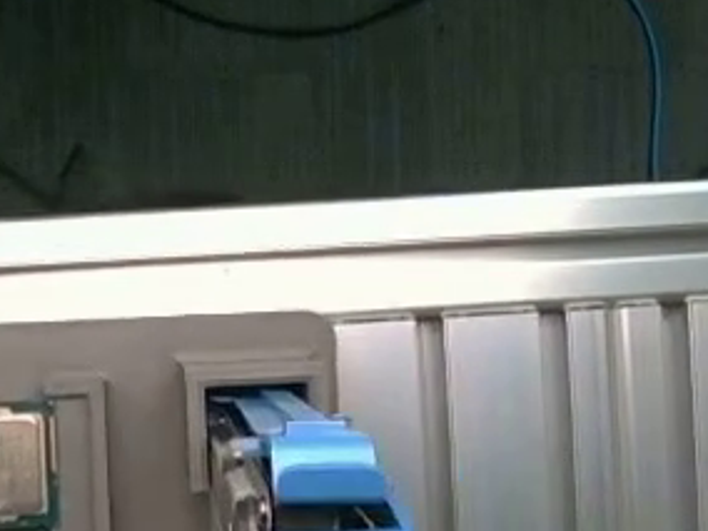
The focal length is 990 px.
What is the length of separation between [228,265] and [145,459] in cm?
6.5

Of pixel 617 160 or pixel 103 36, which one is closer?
pixel 103 36

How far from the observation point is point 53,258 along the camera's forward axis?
0.974 ft

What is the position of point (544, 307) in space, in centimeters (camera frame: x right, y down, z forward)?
(5.9, 1.4, 32.6)

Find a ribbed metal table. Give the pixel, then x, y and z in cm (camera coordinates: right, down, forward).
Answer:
[654, 454], at (9.4, 6.1, 32.9)

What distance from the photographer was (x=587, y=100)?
1.224 m

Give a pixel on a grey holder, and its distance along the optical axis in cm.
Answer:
(133, 357), 29.3 cm

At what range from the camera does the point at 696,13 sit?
49.25 inches

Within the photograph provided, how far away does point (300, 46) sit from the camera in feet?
3.826

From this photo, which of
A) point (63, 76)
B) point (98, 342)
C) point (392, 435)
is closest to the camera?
point (98, 342)

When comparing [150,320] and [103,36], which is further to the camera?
[103,36]

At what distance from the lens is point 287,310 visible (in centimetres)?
31.0

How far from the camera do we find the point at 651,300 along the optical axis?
33.3cm

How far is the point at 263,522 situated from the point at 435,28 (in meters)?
1.093

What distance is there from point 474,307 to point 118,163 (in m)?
0.866

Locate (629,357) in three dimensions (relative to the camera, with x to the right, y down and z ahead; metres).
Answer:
(0.086, 0.030, 0.329)

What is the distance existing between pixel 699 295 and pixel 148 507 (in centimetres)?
18.8

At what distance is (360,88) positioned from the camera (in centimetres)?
117.6

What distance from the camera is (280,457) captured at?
0.484 ft
